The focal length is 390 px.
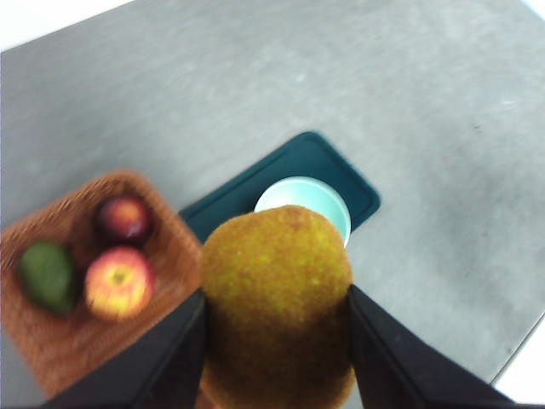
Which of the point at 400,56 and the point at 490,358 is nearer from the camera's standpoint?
the point at 490,358

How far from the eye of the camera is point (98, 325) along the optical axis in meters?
0.435

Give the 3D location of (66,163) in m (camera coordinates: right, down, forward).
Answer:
(-0.282, -0.056, 0.518)

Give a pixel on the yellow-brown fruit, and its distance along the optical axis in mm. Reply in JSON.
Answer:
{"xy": [277, 299], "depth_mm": 105}

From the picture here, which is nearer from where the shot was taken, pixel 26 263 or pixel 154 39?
pixel 26 263

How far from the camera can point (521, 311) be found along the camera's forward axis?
0.537 metres

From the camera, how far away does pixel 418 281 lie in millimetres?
531

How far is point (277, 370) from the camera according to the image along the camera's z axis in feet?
0.344

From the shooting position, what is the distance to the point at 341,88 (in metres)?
0.648

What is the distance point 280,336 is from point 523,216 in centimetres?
62.4

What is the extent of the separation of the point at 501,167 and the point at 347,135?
259 millimetres

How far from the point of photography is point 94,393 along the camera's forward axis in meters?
0.071

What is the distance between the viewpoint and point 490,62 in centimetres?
73.0

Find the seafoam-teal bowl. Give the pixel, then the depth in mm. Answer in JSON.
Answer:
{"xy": [311, 197], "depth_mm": 516}

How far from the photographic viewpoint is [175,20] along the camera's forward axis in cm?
64.9

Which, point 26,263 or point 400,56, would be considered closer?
point 26,263

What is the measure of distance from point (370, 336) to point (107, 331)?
0.417m

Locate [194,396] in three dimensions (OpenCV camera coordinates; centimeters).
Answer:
(-2.2, 5.1, 10.3)

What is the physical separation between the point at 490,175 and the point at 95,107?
611 millimetres
